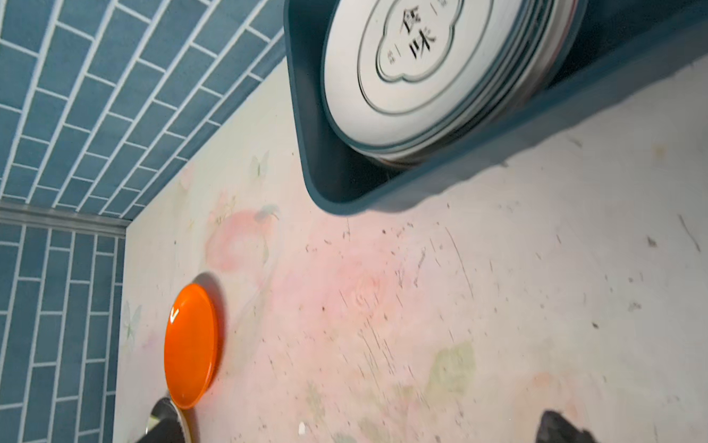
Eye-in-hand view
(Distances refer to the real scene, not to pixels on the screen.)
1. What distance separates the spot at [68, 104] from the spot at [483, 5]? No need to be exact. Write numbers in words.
five hundred sixty-four millimetres
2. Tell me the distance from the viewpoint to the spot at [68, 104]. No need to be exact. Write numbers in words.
five hundred eleven millimetres
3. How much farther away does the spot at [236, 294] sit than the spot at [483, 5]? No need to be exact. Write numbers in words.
two hundred twenty millimetres
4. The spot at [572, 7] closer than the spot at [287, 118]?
yes
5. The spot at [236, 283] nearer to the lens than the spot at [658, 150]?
no
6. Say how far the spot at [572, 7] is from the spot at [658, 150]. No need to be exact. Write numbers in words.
eighty-eight millimetres
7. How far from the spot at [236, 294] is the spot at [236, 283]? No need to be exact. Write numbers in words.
fourteen millimetres
